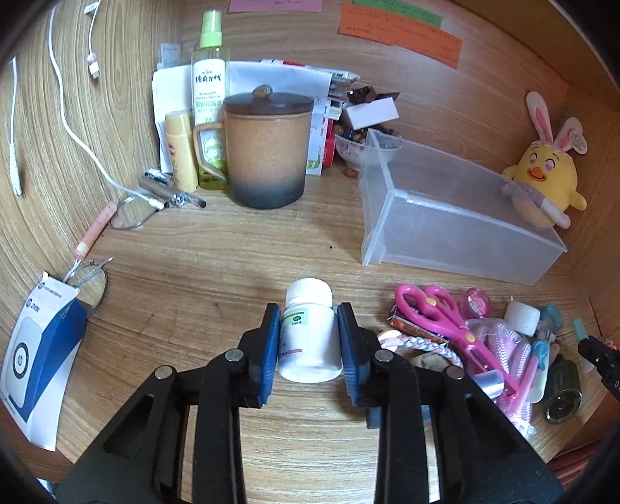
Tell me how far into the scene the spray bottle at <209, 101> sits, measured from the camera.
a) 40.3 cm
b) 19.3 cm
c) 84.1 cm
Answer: b
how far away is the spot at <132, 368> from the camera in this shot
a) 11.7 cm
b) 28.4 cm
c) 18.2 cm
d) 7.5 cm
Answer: a
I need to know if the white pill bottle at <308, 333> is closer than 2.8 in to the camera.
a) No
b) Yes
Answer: a
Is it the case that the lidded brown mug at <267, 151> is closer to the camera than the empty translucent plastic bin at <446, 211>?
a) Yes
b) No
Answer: b
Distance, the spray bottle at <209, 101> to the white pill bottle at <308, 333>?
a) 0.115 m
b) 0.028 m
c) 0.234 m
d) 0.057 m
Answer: c
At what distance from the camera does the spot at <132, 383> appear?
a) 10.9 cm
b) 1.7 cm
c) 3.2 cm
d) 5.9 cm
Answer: a
